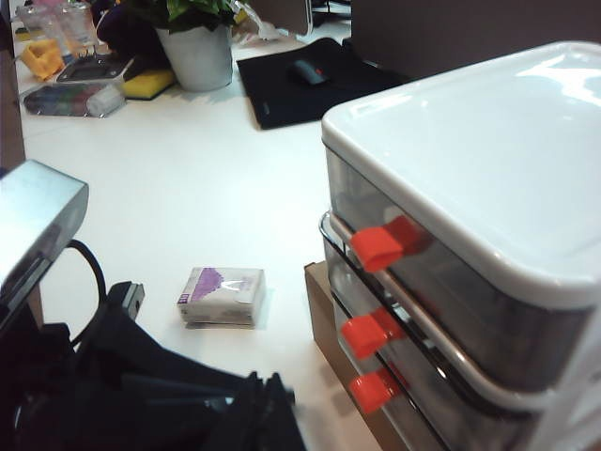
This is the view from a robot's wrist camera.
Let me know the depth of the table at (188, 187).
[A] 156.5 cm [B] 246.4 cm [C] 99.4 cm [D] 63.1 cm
D
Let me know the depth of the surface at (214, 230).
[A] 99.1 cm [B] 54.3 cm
B
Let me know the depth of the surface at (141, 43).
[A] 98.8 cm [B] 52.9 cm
A
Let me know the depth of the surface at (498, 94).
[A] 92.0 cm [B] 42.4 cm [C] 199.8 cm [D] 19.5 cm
D
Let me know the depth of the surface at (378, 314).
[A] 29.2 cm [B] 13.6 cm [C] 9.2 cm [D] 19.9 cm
D
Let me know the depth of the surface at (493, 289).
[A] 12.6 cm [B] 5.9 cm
A
